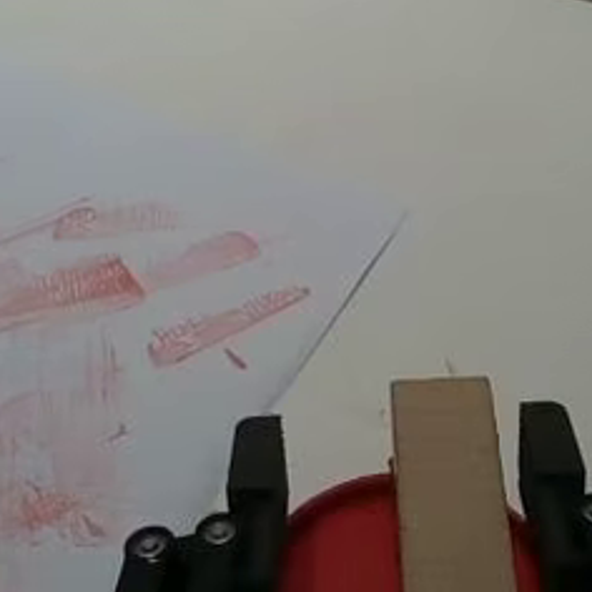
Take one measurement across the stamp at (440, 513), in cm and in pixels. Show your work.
Real size ≈ 1.7 cm
Edge pixels: (398, 517), (508, 509)
Size in pixels = √((508 − 398)² + (517 − 509)²) = 110 px
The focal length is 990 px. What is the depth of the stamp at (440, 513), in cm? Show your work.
Depth = focal length × real size ÷ size in pixels = 990 × 1.7 ÷ 110 = 15.3 cm
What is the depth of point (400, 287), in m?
0.250
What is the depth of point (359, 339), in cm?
23.8
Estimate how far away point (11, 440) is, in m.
0.214
